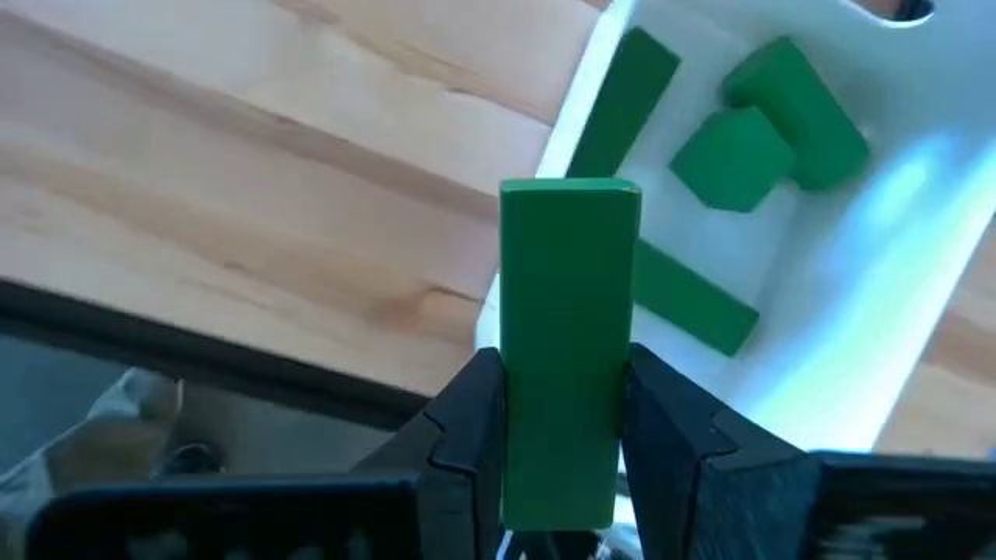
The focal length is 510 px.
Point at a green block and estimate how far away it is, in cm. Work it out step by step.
Location: (568, 217)
Endpoints: (502, 353), (626, 355)
Apparent size = sqrt((626 - 502)**2 + (355 - 353)**2) = 124 px
Physical size ~ 2.3 cm
Distance from the camera = focal length * physical size / apparent size = 510 * 2.3 / 124 = 9.5 cm
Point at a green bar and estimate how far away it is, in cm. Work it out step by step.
Location: (679, 296)
Endpoints: (672, 323), (699, 277)
Apparent size = sqrt((699 - 672)**2 + (323 - 277)**2) = 53 px
Physical size ~ 2.4 cm
Distance from the camera = focal length * physical size / apparent size = 510 * 2.4 / 53 = 23.1 cm
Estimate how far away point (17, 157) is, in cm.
18.6
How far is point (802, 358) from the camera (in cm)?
21.7
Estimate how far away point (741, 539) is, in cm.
5.1
